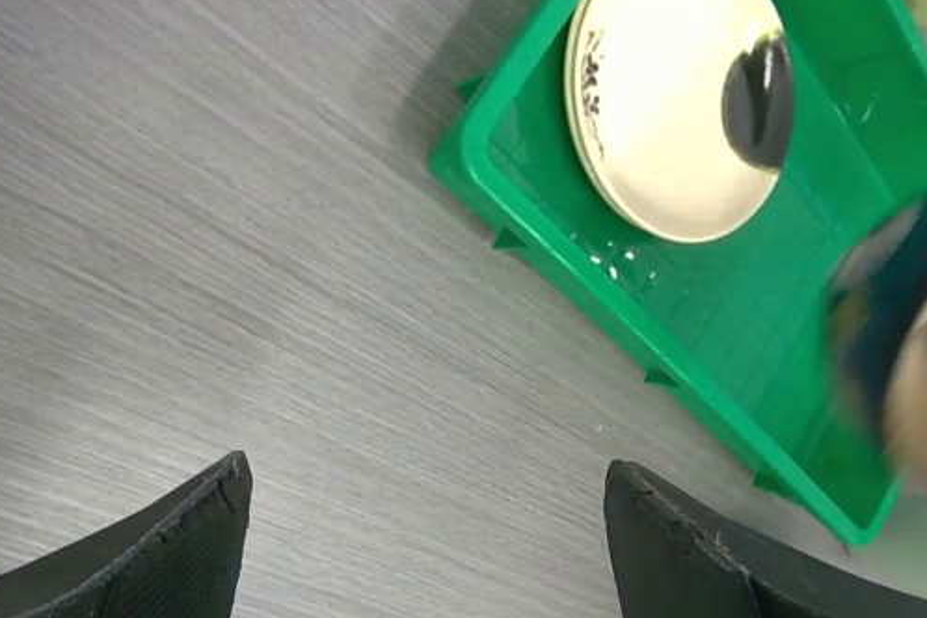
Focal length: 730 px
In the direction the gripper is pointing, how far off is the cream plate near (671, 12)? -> about 30.8 centimeters
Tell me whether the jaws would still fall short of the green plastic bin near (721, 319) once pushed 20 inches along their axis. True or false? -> false
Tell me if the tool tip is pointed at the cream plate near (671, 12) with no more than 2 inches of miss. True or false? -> false
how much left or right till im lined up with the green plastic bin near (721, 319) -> 16.9 centimeters to the right
